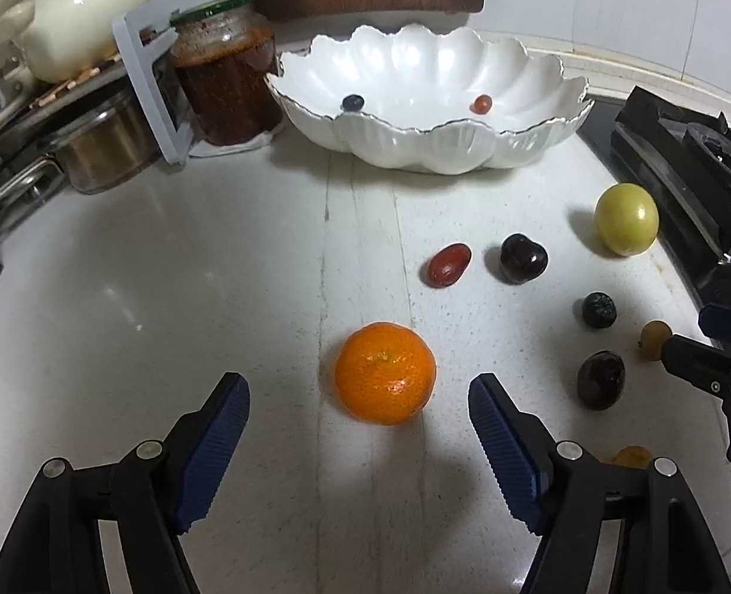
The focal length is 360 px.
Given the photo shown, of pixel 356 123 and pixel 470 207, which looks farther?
pixel 470 207

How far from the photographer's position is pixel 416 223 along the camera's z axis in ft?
0.777

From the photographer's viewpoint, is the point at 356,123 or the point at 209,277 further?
the point at 209,277

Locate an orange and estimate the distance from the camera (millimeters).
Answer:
(385, 373), 140 millimeters

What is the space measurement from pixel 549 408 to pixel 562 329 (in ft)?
0.157

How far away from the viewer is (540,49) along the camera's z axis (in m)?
0.363

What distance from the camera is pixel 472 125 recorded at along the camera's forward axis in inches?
7.05

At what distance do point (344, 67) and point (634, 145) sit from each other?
0.320 metres

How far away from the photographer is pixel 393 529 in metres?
0.133

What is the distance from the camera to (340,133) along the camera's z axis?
21.3 cm

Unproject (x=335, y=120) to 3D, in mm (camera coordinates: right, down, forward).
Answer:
(-18, -108, 204)

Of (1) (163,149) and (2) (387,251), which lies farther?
(1) (163,149)

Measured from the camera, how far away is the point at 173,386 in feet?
0.587

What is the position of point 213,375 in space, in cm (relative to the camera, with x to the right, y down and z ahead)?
(-8.2, 4.3, 18.2)

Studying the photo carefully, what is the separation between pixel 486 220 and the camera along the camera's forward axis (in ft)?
0.770

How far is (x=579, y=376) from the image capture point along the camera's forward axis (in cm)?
15.4

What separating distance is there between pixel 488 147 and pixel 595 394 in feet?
0.499

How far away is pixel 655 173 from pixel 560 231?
0.539 ft

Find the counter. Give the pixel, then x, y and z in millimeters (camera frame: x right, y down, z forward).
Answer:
(156, 295), at (-142, 0, 219)
